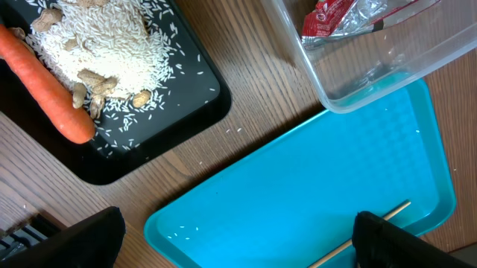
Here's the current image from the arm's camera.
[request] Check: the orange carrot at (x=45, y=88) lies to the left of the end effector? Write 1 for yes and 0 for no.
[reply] 1
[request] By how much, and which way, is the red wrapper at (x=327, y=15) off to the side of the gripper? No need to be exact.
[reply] Something like 8cm right.
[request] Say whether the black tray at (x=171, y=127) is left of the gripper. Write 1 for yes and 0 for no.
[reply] 1
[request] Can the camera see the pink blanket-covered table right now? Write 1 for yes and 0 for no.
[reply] 0
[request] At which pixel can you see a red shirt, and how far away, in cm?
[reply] I don't see the red shirt anywhere in the frame.
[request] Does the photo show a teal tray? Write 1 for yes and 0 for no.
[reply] 1
